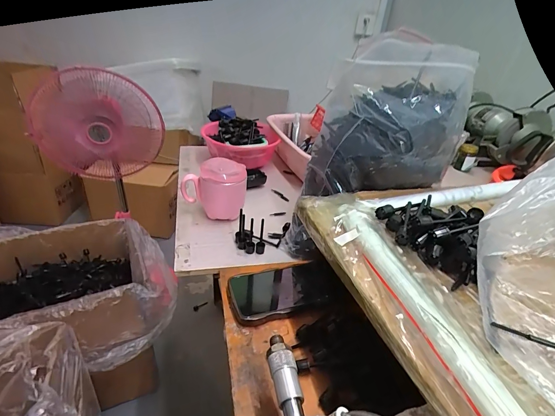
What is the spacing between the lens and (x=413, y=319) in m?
0.238

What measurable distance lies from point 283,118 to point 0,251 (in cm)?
85.6

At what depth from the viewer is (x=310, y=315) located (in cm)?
41.1

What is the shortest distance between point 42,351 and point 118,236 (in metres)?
0.446

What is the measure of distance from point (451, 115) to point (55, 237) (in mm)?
1048

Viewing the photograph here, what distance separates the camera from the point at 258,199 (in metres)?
0.665

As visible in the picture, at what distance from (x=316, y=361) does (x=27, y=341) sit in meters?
0.572

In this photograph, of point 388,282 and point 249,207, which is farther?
point 249,207

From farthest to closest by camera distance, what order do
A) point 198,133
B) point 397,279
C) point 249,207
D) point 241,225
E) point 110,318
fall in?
point 198,133, point 110,318, point 249,207, point 241,225, point 397,279

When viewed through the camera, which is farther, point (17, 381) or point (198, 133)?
point (198, 133)

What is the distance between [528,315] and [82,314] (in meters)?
0.794

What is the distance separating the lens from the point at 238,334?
383mm

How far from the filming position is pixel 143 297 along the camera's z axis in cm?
78.8

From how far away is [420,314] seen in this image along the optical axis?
0.779 ft

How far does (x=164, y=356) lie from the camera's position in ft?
3.781

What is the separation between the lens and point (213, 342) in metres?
1.187

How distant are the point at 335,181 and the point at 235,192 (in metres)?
0.177

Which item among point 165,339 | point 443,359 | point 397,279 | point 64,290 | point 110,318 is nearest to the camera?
point 443,359

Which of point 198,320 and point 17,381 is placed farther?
point 198,320

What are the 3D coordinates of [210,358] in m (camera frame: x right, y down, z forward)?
(-0.239, 0.541, 1.151)

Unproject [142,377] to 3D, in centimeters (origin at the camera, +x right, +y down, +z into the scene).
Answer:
(-37.0, 46.4, 88.0)

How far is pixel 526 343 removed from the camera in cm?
23.5

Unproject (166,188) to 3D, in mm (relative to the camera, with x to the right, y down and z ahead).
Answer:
(-526, -93, 1516)
